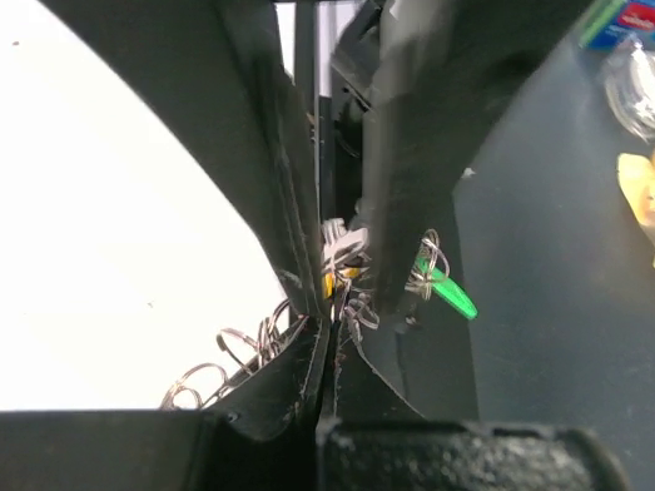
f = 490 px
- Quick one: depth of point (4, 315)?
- roughly 352 millimetres
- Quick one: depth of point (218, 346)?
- roughly 376 millimetres
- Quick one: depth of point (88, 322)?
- roughly 363 millimetres
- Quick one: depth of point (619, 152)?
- roughly 559 millimetres
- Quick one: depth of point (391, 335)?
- roughly 410 millimetres
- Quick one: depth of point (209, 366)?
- roughly 369 millimetres
